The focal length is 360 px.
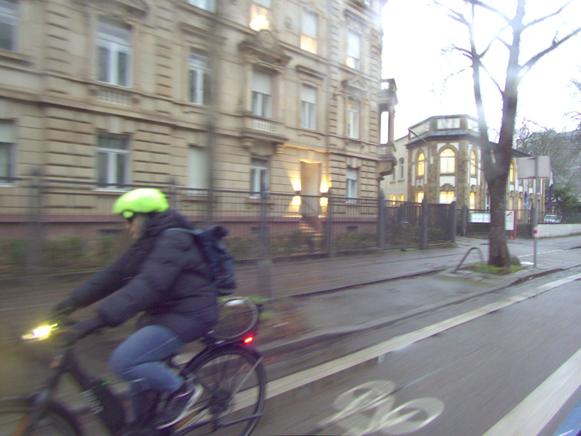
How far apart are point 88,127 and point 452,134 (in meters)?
26.8

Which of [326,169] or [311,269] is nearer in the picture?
[311,269]

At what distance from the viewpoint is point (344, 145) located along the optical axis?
20.1 metres

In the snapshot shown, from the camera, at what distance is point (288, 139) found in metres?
17.3

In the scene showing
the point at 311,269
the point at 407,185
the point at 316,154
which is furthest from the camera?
the point at 407,185

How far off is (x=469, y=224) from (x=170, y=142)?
2135 centimetres

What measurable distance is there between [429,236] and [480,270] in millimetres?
6079

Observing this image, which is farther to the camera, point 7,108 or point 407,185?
point 407,185

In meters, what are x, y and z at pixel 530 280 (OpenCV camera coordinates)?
(6.04, 1.52, 8.77)

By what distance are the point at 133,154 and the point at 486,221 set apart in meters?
23.4

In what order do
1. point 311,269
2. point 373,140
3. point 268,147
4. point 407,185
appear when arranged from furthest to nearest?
point 407,185 → point 373,140 → point 268,147 → point 311,269

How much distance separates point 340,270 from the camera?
30.5ft

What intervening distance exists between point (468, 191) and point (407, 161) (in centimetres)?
713

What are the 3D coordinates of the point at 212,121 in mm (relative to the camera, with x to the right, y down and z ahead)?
(-991, -1201, 4687)

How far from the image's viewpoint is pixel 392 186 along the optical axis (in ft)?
124

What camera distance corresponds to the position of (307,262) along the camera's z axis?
1051 cm

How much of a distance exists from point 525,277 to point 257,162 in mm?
11935

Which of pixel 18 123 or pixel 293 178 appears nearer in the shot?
pixel 18 123

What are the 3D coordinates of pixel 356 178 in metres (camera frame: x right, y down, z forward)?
(3.89, -2.26, 21.08)

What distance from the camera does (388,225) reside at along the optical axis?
1360cm

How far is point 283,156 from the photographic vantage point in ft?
58.3

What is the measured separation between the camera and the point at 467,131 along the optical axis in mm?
28955

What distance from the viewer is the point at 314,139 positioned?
19.0 meters
